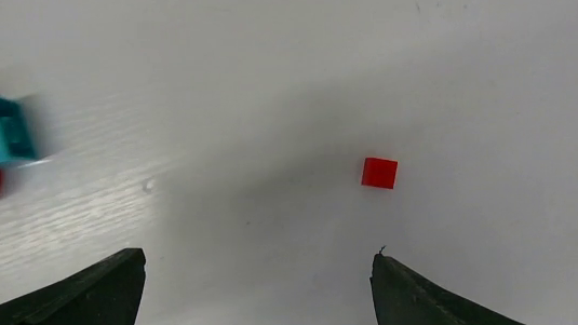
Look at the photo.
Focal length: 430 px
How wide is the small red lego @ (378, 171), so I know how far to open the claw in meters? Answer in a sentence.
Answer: From the image, the width of the small red lego @ (378, 171) is estimated at 0.019 m.
